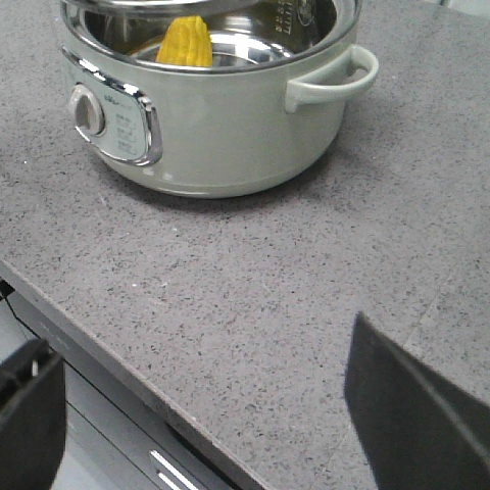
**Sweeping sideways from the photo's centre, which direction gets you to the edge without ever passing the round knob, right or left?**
Right.

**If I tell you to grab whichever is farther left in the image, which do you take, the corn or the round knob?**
The round knob.

